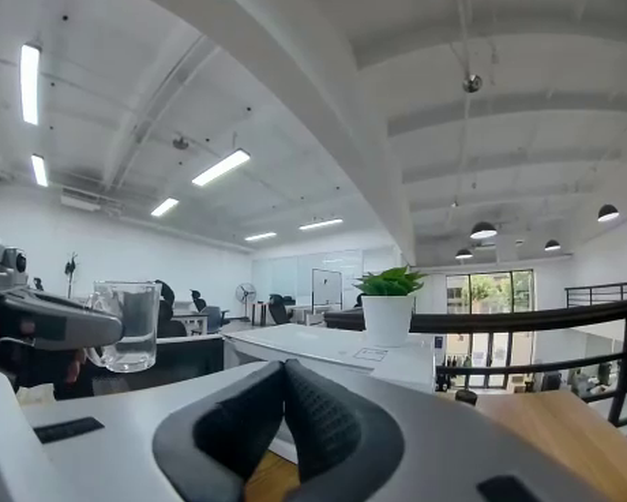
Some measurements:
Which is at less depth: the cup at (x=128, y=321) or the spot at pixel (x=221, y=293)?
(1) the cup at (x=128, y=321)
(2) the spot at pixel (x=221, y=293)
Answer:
1
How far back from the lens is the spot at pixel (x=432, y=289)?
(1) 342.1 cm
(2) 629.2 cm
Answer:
2
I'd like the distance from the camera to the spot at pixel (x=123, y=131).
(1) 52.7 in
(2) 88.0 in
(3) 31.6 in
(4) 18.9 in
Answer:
2
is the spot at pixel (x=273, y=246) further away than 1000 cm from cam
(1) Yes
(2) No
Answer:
2
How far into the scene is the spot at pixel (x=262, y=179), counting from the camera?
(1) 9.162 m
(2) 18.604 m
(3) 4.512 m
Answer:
3
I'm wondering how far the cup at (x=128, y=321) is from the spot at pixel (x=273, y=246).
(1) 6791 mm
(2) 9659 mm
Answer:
1
